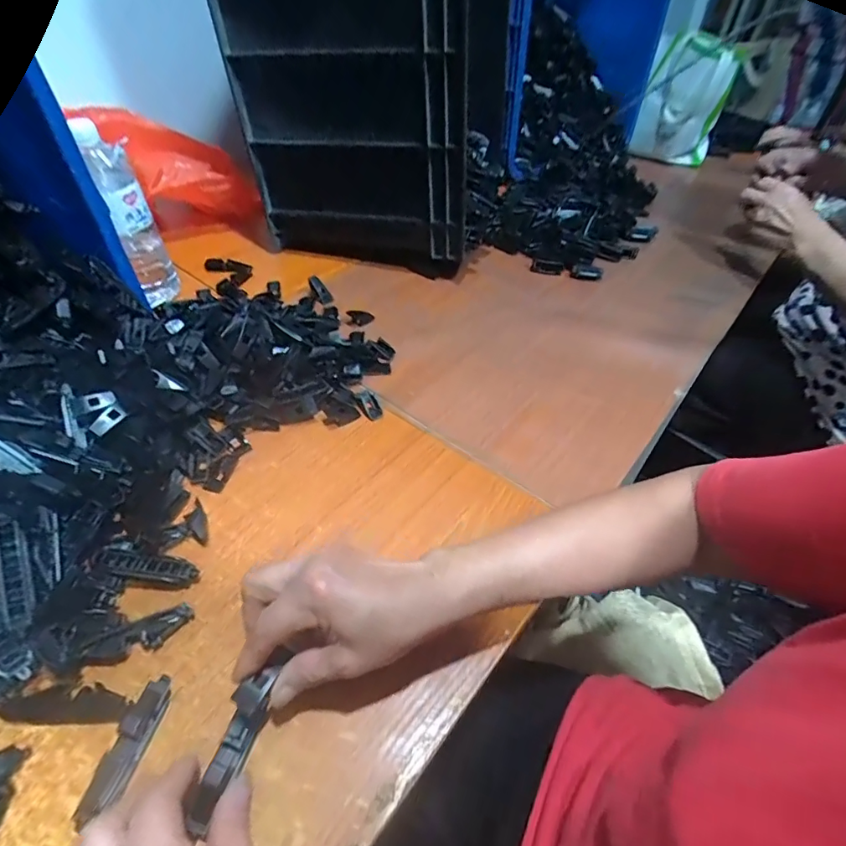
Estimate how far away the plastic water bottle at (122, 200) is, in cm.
59.5
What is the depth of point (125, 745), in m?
0.293
